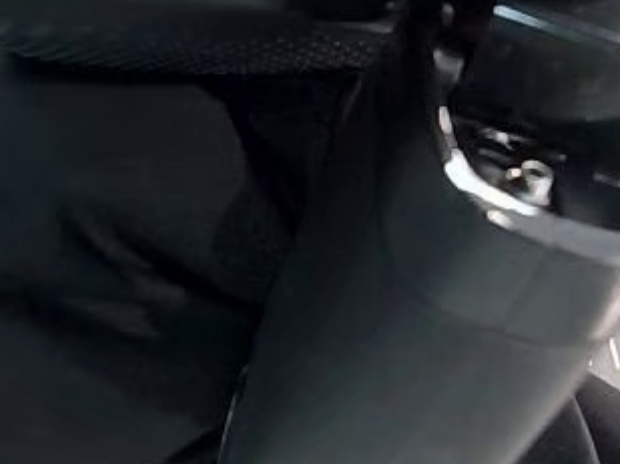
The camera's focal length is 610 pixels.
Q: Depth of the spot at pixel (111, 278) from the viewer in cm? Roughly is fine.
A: 9
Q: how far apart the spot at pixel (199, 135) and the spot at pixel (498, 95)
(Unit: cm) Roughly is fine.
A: 4
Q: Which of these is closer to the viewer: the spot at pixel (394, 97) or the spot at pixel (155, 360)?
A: spot at pixel (394, 97)
